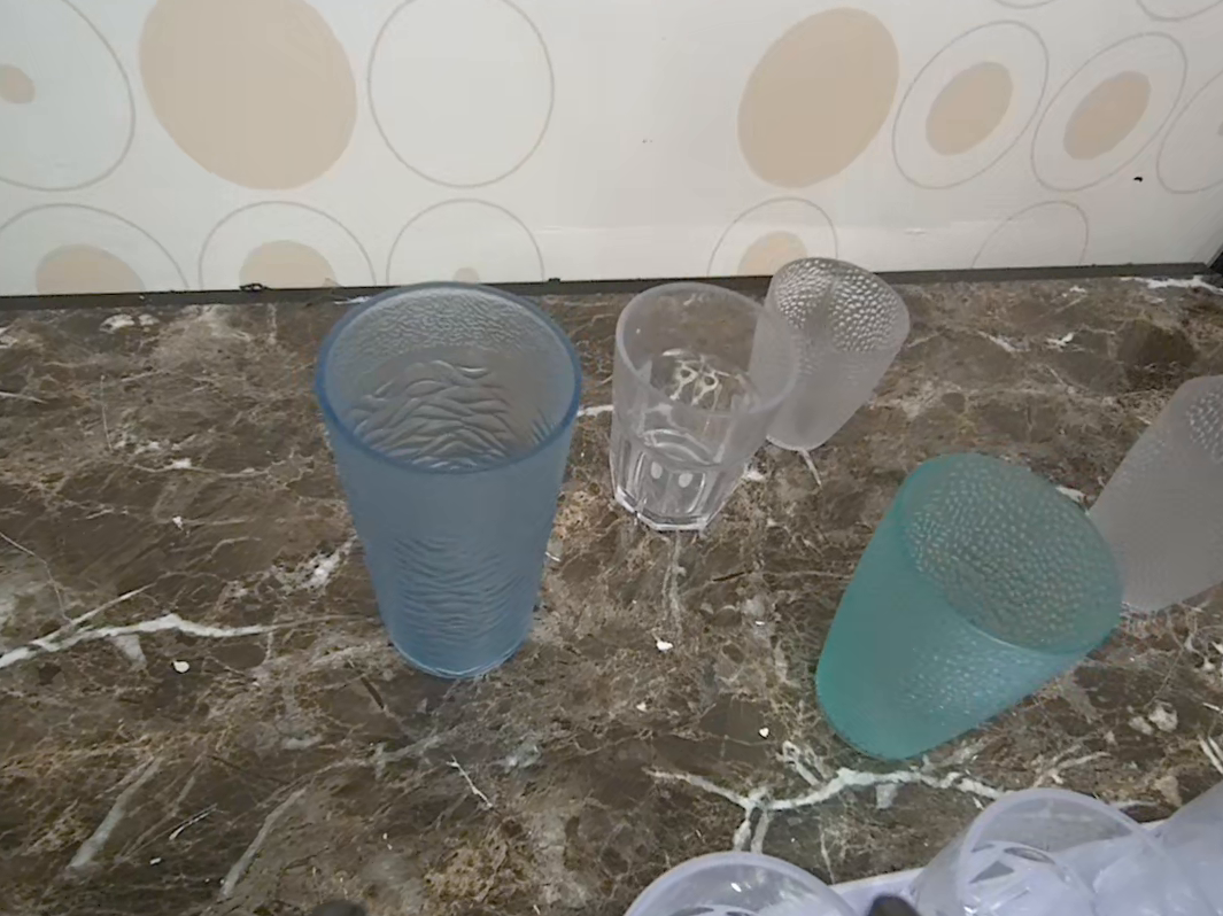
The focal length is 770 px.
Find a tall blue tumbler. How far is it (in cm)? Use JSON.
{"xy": [450, 378], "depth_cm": 28.5}
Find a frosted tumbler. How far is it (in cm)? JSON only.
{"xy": [978, 603], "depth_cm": 25.4}
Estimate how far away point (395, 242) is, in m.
0.497
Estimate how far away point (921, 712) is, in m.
0.292
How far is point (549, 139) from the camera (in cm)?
47.2
